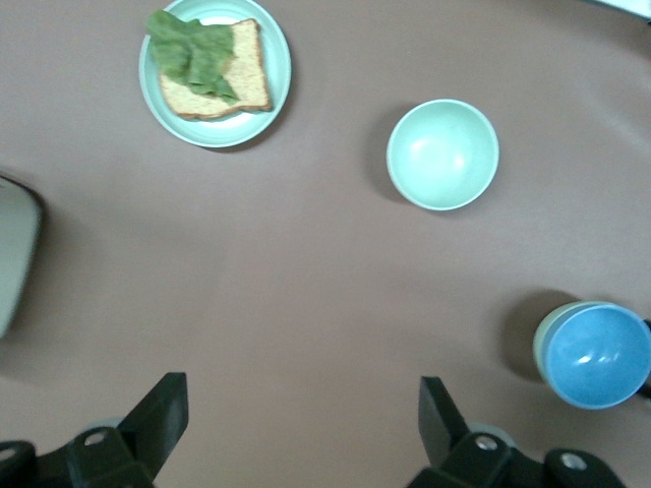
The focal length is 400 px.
The estimated depth of the surface at (x=94, y=51) from the camera is 0.54 m.
The camera is separated from the surface at (x=536, y=95) by 0.52 m.
The surface at (x=26, y=138) and the green bowl at pixel (x=539, y=341) sit about 0.76 m from each other.
The green bowl at pixel (x=539, y=341) is at a depth of 0.51 m.
Measured from the camera, the farther of the surface at (x=431, y=111) and the surface at (x=192, y=285) is the surface at (x=192, y=285).
Measured from the camera, the surface at (x=77, y=281) is 0.58 m away.
The surface at (x=521, y=261) has a depth from the camera of 0.55 m.
